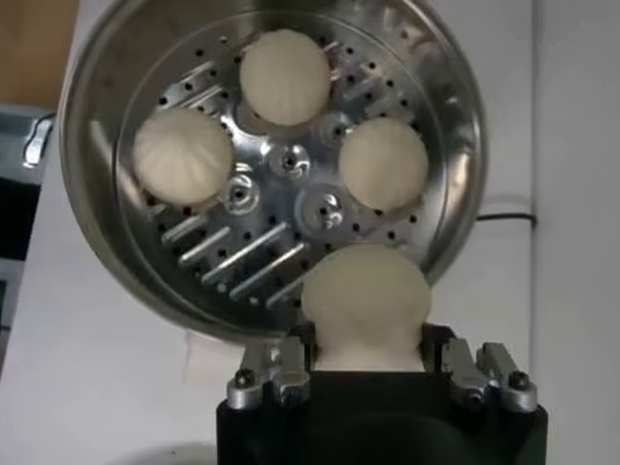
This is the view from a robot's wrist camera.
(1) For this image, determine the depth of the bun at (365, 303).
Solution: 222 mm
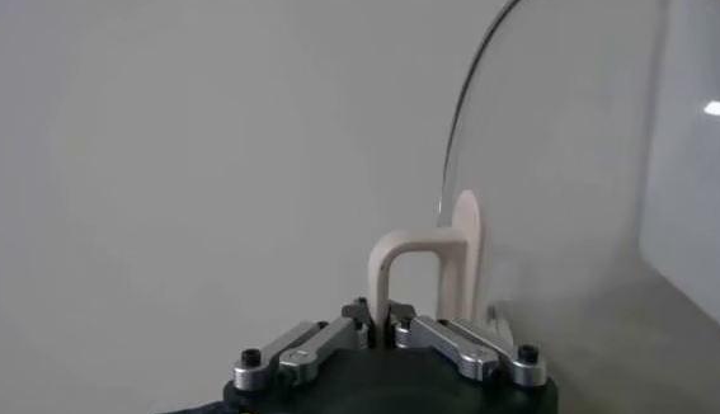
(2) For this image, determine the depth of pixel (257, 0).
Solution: 535 mm
